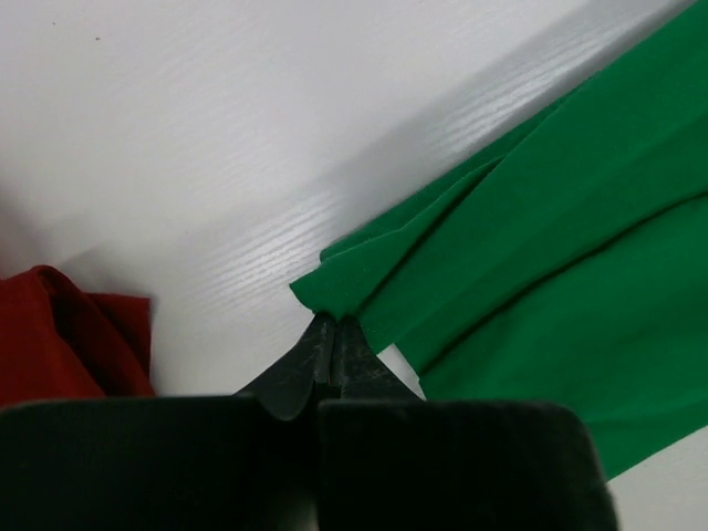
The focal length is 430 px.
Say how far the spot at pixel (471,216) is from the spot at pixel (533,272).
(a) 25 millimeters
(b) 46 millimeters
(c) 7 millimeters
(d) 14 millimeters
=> (b) 46 millimeters
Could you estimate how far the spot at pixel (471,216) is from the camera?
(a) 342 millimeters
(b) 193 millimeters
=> (b) 193 millimeters
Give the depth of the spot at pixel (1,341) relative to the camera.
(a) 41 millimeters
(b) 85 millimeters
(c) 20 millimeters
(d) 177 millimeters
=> (d) 177 millimeters
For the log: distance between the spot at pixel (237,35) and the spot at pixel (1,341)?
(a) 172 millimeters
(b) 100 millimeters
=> (a) 172 millimeters
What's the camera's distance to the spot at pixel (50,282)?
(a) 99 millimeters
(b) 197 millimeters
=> (b) 197 millimeters
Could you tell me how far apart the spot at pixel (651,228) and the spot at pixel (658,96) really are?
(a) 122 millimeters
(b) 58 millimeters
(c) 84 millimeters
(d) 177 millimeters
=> (b) 58 millimeters
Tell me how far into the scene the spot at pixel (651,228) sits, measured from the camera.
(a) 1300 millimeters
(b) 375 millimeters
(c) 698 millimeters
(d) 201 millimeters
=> (d) 201 millimeters
